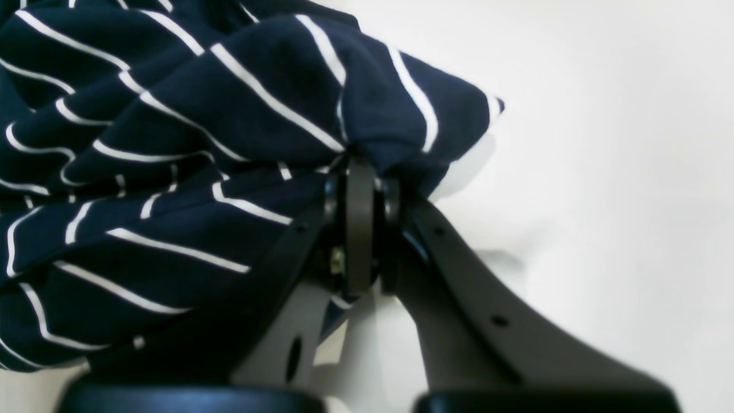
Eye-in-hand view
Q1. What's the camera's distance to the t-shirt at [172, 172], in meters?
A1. 0.141m, roughly.

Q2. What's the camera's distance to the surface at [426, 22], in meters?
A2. 0.145m, roughly.

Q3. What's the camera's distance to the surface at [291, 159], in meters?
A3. 0.130m, roughly.

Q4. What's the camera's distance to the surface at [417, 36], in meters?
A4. 0.145m, roughly.

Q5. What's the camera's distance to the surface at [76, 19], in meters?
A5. 0.140m, roughly.

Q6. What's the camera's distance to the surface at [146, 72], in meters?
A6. 0.139m, roughly.

